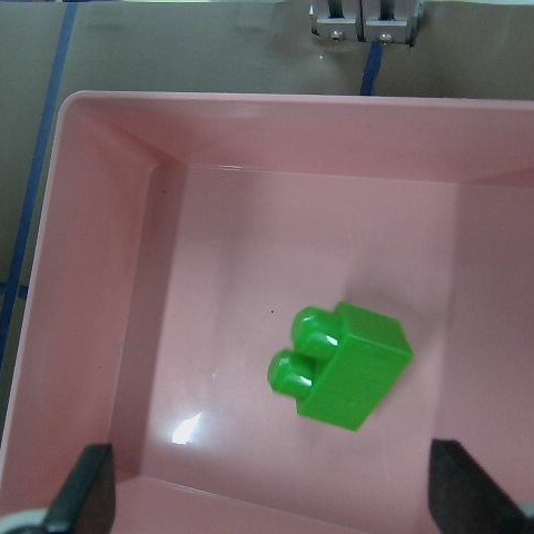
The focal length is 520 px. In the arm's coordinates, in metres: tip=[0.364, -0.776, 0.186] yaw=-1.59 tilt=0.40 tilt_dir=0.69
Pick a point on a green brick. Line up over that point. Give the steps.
Green brick: at (353, 353)
Spot straight below the gripper: (320, 412)
Gap right in the image ≈ 0.021 m
Gap up in the image ≈ 0.032 m
Image right, in the arm's axes = (cos(yaw), sin(yaw)) = (cos(-1.59), sin(-1.59)) = (-0.019, -1.000)
Image up, in the arm's axes = (-sin(yaw), cos(yaw)) = (1.000, -0.019)
Move = gap right × image right + gap up × image up = 0.021 × (-0.019, -1.000) + 0.032 × (1.000, -0.019) = (0.032, -0.022) m
New position = tip + move = (0.364, -0.776) + (0.032, -0.022) = (0.396, -0.798) m
Distance to move = √(0.032² + (-0.022)²) = 0.039 m
Lined up before moving (within 0.02 m)? 0.039 ≥ 0.02, so no
